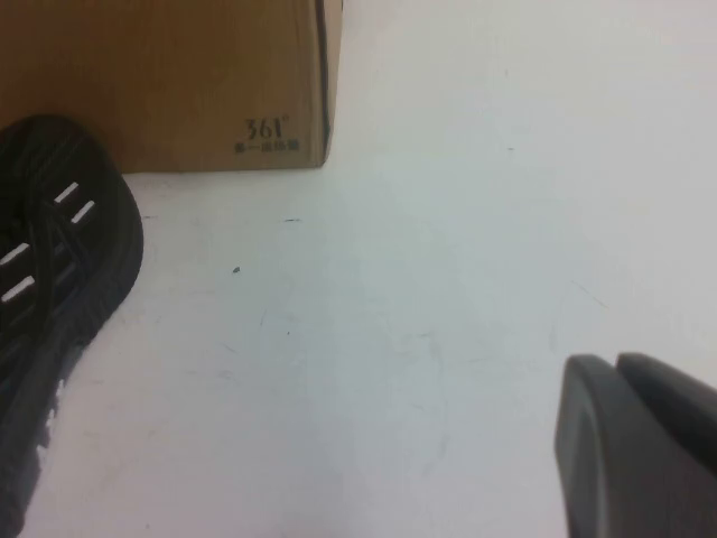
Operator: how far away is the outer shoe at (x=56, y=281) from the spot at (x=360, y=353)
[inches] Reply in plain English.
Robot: The spot at (x=360, y=353) and the outer shoe at (x=56, y=281) sit about 5.3 inches from each other.
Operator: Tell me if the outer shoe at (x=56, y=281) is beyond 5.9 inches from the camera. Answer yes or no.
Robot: Yes
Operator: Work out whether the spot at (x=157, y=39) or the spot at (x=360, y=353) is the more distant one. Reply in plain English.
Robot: Given the spot at (x=157, y=39) and the spot at (x=360, y=353), the farther one from the lens is the spot at (x=157, y=39).
